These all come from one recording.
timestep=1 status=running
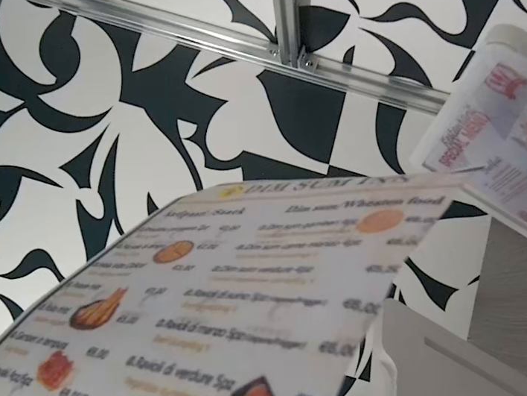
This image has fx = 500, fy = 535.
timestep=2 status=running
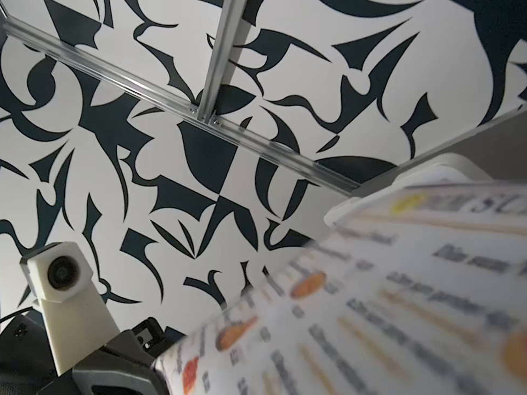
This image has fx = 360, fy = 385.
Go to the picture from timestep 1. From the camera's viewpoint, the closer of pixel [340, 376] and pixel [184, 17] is pixel [340, 376].
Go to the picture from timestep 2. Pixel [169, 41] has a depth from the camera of 729 mm.
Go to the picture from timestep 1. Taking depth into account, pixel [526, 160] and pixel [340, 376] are 229 mm apart.
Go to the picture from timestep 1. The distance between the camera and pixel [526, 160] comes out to 278 mm.
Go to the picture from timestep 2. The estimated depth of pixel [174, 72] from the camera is 812 mm.
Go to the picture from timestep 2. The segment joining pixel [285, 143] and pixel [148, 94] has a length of 359 mm.
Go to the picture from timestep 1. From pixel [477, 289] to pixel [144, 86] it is 665 mm.
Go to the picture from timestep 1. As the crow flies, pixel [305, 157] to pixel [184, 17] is 306 mm.
